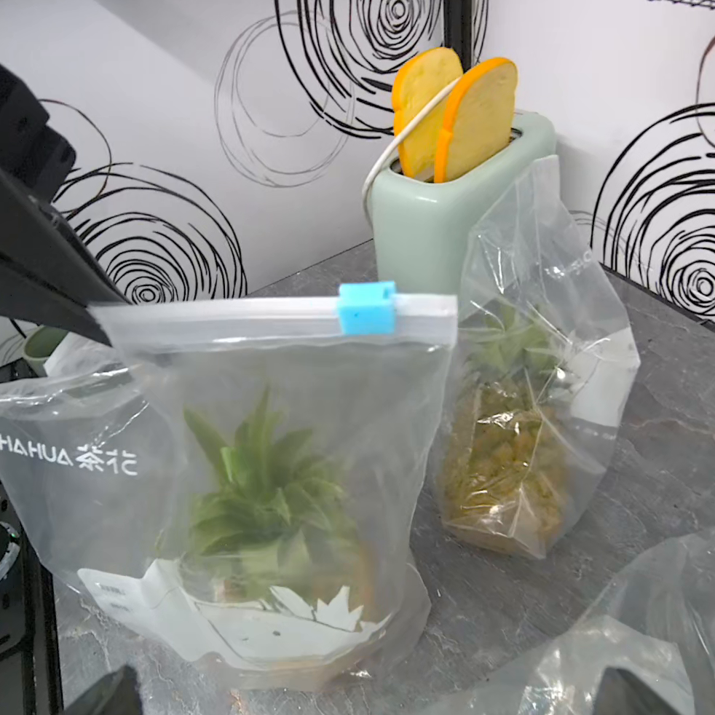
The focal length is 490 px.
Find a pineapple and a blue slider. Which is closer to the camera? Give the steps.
Pineapple: at (273, 510), depth ~ 21.1 cm
Blue slider: at (367, 308), depth ~ 14.2 cm
Compare the depths: 14.2 < 21.1
Answer: blue slider
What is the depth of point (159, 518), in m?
0.215
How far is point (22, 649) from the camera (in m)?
0.408
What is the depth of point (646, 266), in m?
0.618
